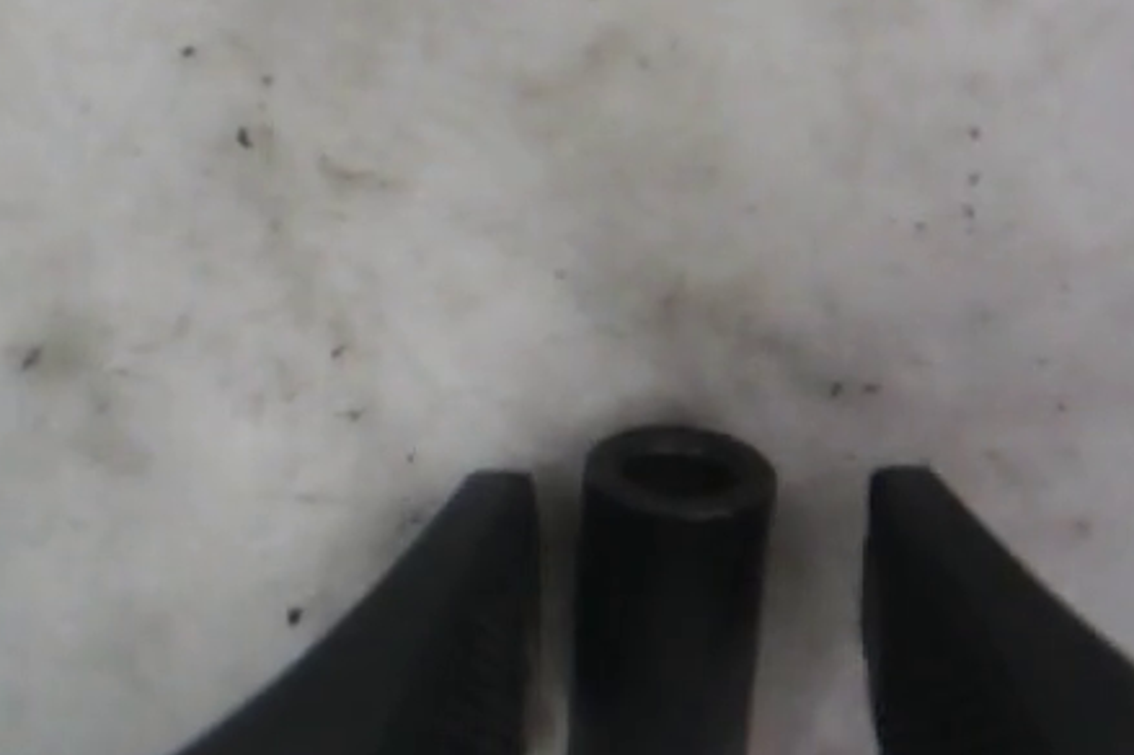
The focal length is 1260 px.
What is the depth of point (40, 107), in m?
0.11
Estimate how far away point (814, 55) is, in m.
0.12
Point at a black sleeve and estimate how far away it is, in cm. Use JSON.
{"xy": [665, 627], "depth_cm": 11.4}
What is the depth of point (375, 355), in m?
0.12
